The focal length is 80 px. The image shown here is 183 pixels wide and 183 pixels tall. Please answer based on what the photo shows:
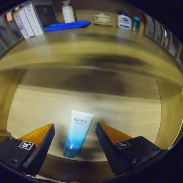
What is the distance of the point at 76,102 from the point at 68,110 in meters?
0.032

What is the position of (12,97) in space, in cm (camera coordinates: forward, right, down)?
(18.1, -26.6, 2.2)

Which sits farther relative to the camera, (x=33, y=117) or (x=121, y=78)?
(x=121, y=78)

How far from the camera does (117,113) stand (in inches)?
7.58

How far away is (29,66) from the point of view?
0.108 m

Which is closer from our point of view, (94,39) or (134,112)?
(94,39)

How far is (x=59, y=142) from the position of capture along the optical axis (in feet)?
0.483

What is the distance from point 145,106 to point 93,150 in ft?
0.648

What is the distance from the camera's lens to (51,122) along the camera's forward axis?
16.9cm

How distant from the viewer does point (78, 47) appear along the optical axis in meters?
0.117

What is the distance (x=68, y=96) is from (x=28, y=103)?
12.5cm

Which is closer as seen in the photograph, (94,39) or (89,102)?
(94,39)

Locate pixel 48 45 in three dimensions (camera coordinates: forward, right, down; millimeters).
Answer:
(127, -83, -112)

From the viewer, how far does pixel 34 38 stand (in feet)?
0.549

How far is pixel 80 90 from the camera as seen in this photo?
0.213m

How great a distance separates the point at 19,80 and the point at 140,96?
0.418 metres

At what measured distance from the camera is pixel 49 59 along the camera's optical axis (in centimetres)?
10.3
